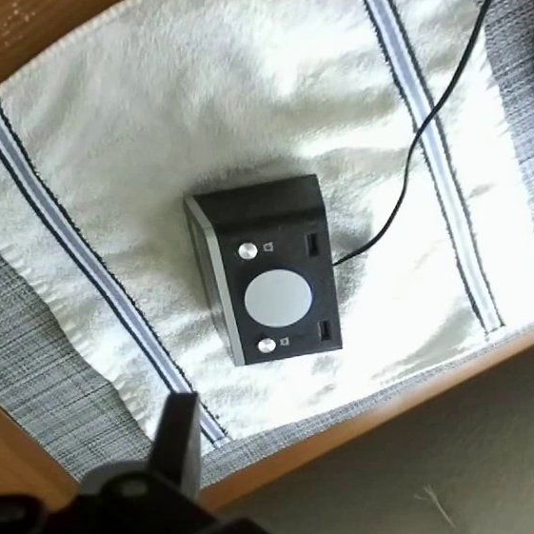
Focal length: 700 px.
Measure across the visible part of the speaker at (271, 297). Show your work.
Real size ≈ 11.0 cm
Edge pixels: (251, 186), (282, 358)
Size in the image = √((282 - 251)² + (358 - 186)²) = 175 px
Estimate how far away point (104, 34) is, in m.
0.388
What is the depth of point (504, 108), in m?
0.433
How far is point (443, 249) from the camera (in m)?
0.481
